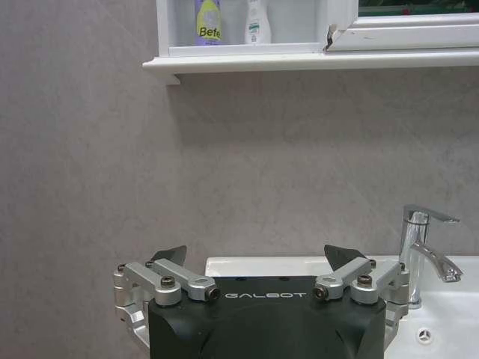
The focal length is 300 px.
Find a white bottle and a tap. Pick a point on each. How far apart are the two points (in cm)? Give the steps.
White bottle: at (258, 30), depth ≈ 50.2 cm
Tap: at (416, 217), depth ≈ 51.0 cm
Gap in the image plane ≈ 42.4 cm
Depth gap = 51.0 - 50.2 = 0.8 cm
Total distance = √(gap in the image plane² + depth gap²) = √(42.4² + 0.8²) = 42.4 cm
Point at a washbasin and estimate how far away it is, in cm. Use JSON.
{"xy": [439, 330], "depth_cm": 50.3}
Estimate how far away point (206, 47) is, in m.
0.481
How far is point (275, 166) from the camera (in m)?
0.601
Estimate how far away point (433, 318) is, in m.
0.514
